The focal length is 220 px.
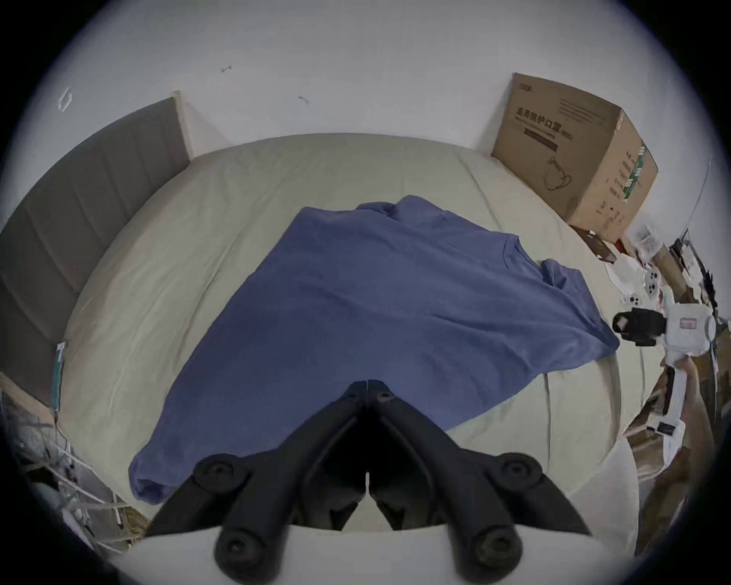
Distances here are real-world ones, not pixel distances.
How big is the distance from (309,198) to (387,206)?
15.7 centimetres

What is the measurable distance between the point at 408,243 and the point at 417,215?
78mm

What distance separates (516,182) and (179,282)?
103.1 cm

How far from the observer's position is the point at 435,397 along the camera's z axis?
192 mm

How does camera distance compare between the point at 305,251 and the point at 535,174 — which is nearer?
the point at 305,251

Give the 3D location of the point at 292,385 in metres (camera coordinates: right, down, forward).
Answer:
(-0.072, 0.089, 0.191)

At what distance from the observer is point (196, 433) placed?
145 millimetres

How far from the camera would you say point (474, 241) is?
327 millimetres

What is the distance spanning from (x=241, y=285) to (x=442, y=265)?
27.7 centimetres

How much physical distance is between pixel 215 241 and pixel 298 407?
311 millimetres

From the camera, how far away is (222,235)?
32.3 centimetres

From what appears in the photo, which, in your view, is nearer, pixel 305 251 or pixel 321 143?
pixel 305 251

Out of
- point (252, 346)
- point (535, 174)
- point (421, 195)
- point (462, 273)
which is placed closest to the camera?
point (252, 346)

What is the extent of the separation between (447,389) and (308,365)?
14.2 cm

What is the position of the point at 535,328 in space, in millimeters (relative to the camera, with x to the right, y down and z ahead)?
(230, 48, 234)

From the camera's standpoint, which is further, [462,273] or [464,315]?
[462,273]

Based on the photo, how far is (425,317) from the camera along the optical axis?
24.0 centimetres

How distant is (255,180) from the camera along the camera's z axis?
0.45 meters

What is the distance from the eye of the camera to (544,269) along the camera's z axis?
1.040ft

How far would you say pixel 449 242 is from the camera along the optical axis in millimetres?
320

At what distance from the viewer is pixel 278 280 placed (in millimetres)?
263

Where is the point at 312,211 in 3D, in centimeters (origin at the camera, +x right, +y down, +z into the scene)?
(-9.2, -14.0, 34.9)

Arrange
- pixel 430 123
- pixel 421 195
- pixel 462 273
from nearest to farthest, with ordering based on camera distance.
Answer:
pixel 462 273 < pixel 421 195 < pixel 430 123
